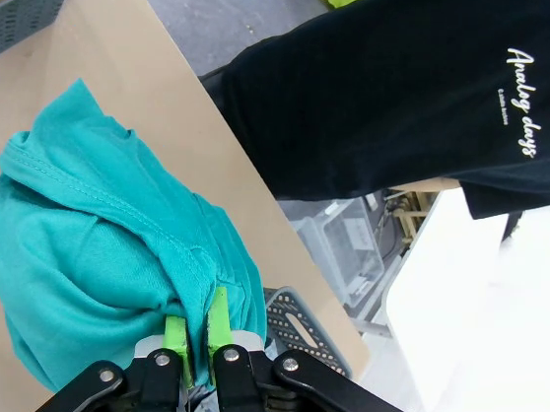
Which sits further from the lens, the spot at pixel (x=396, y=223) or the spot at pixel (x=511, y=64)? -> The spot at pixel (x=396, y=223).
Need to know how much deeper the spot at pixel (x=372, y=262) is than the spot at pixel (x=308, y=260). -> Approx. 150 centimetres.
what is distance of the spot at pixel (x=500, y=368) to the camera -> Approx. 146 centimetres.
